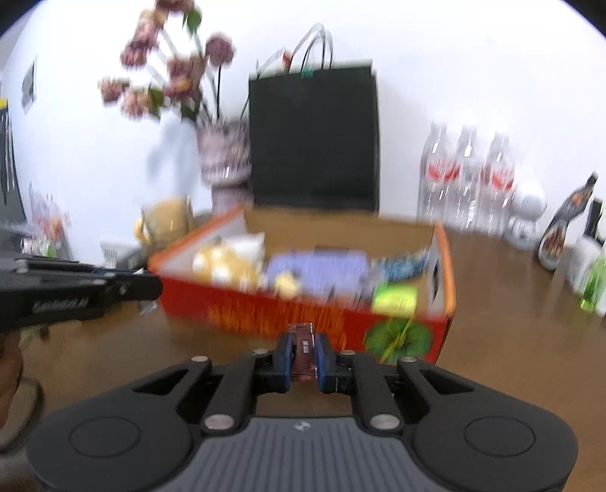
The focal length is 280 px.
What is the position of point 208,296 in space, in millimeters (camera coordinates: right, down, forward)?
(-99, 25, 279)

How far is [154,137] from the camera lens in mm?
735

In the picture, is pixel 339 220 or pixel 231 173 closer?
pixel 339 220

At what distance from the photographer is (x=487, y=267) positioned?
39.4cm

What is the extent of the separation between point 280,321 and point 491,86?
596 mm

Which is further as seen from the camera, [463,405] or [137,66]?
[137,66]

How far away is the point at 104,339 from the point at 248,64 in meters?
0.643

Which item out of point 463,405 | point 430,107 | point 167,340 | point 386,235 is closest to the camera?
point 463,405

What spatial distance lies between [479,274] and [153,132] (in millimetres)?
942

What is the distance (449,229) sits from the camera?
0.540 m

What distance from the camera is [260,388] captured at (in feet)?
0.288

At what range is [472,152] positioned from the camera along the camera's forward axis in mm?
459

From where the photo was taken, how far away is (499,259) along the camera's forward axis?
0.415m

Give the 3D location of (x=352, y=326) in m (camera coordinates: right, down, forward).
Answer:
(0.041, 0.045, 0.229)

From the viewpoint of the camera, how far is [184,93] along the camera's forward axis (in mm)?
430

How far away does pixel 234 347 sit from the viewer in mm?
280

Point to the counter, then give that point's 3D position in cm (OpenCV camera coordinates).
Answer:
[511, 340], at (23.5, 7.7, 24.9)

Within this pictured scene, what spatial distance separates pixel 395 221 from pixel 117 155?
1.005 m
